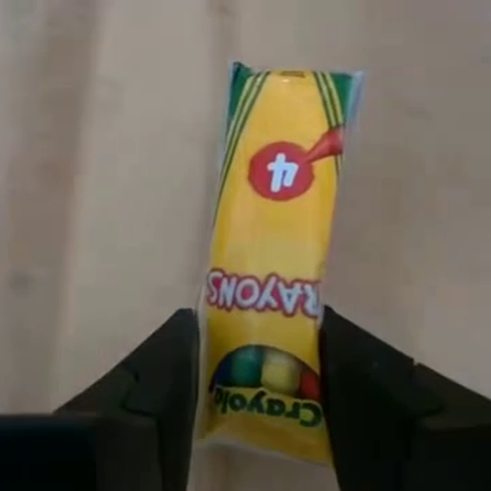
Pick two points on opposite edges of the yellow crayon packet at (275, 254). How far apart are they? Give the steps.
Actual span ≈ 7.6 cm
Endpoints: (259, 448), (291, 70)
Span in pixels = sqrt((291 - 259)^2 + (448 - 70)^2) = 379 px
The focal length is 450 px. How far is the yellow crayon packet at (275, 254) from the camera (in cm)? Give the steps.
Distance from the camera = focal length * actual span / span in pixels = 450 * 7.6 / 379 = 9.0 cm
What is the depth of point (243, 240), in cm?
8.8
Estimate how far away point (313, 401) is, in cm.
8.1
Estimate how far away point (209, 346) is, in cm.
8.6
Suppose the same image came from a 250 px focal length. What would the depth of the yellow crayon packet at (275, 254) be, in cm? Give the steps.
Distance from the camera = focal length * actual span / span in pixels = 250 * 7.6 / 379 = 5.0 cm
